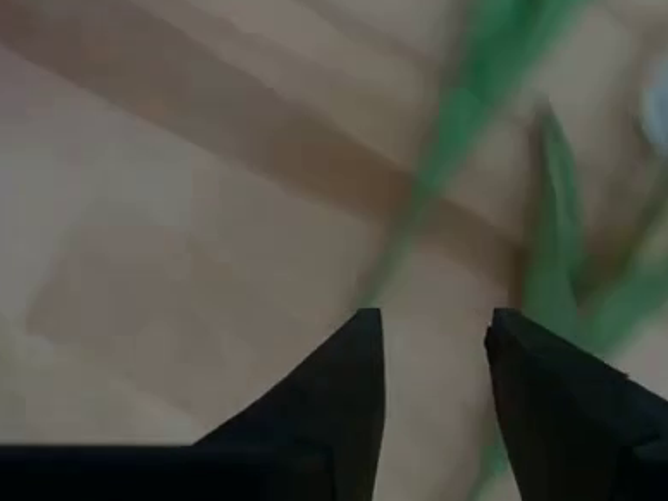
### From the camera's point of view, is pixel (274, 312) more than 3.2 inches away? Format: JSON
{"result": true}

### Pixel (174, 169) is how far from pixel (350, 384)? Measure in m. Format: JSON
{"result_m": 0.103}

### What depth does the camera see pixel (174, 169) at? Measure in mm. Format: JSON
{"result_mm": 157}

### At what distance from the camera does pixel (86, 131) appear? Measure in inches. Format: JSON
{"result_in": 6.1}

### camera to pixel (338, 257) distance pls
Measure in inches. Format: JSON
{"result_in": 6.3}

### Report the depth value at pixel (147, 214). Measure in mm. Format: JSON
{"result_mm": 160}

